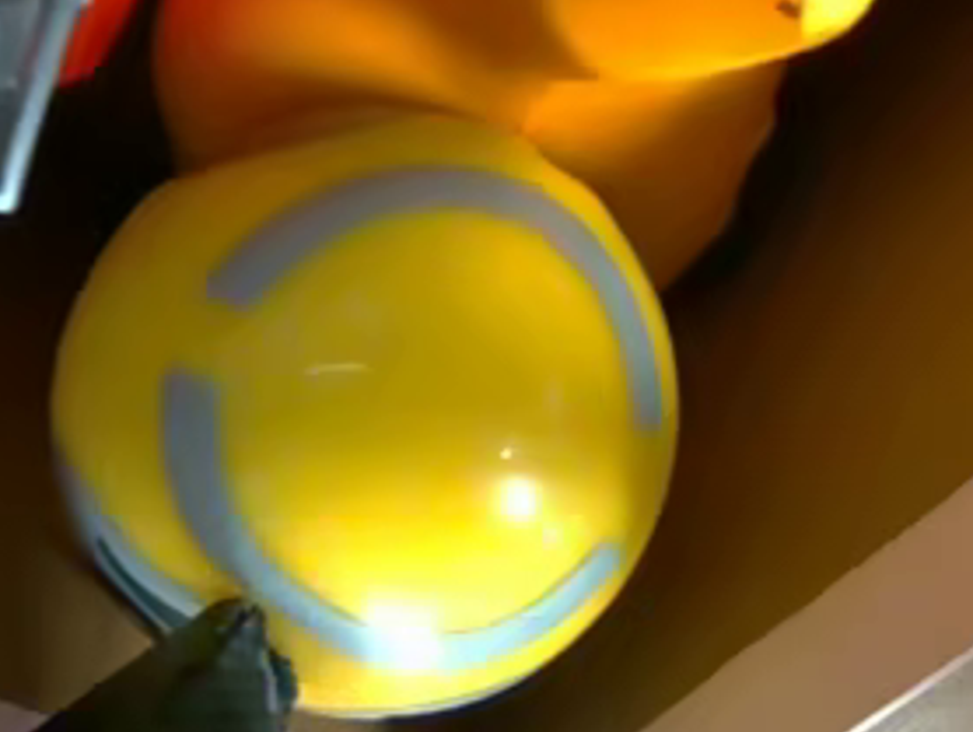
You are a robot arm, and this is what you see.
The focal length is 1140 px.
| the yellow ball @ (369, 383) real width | 56 mm |
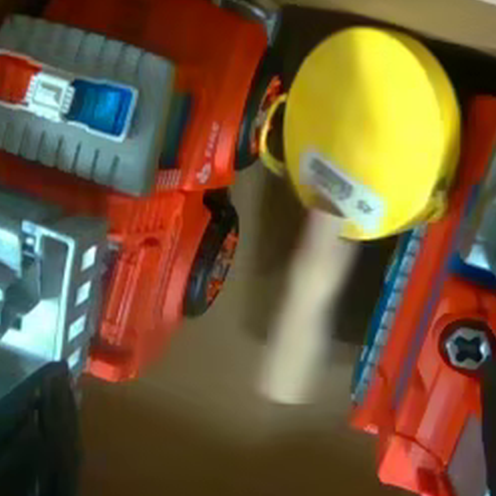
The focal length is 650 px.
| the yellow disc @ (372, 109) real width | 45 mm |
